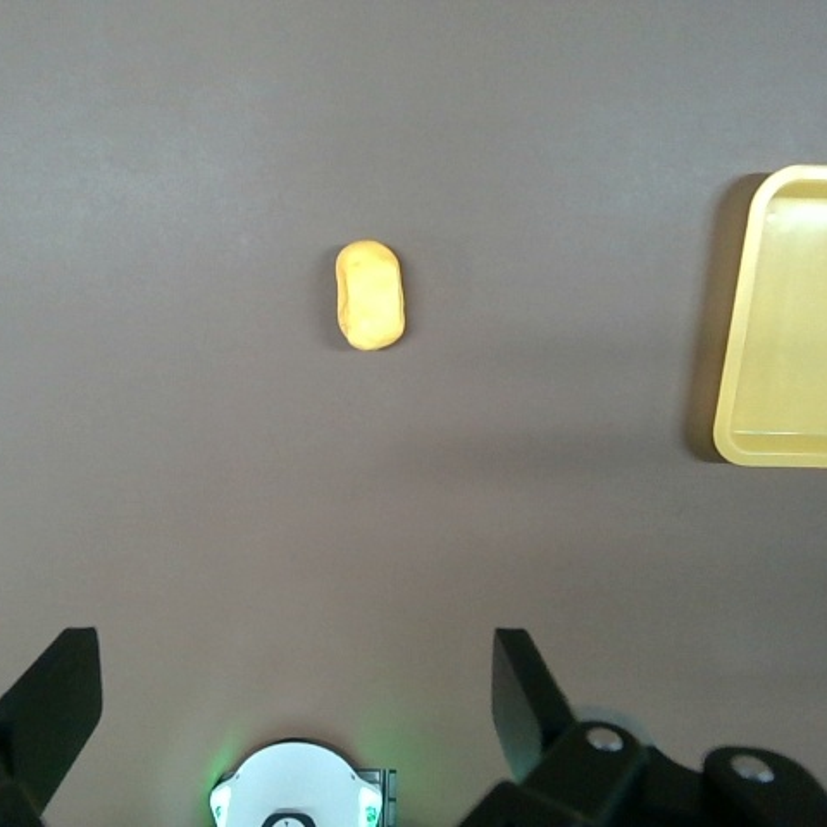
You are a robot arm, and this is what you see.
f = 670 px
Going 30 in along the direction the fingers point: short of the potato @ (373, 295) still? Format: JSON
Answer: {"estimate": false}
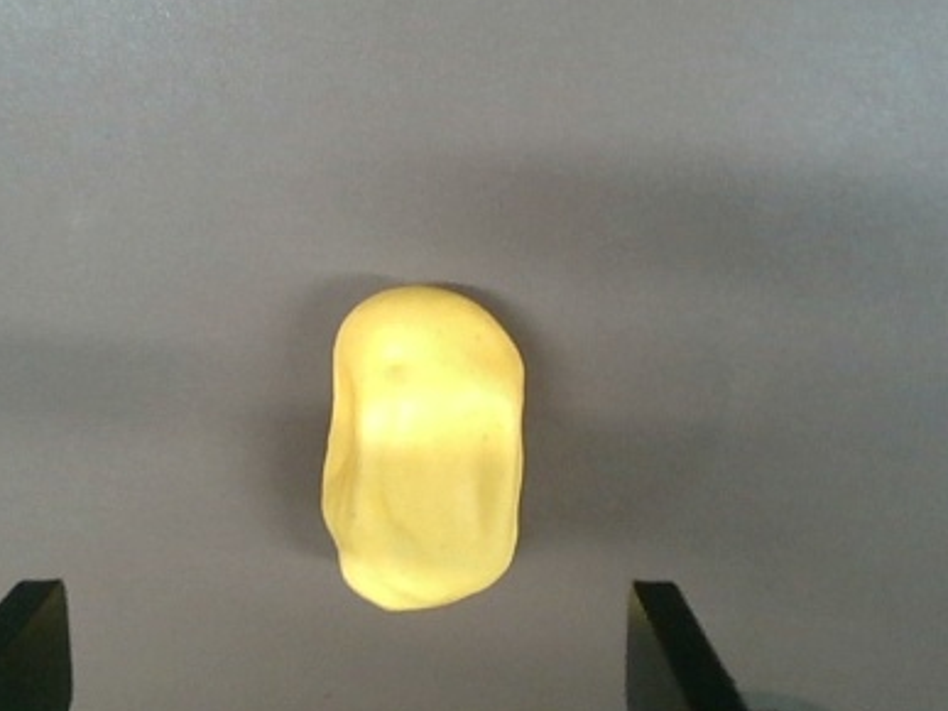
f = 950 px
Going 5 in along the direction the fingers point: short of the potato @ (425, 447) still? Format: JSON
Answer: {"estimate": false}
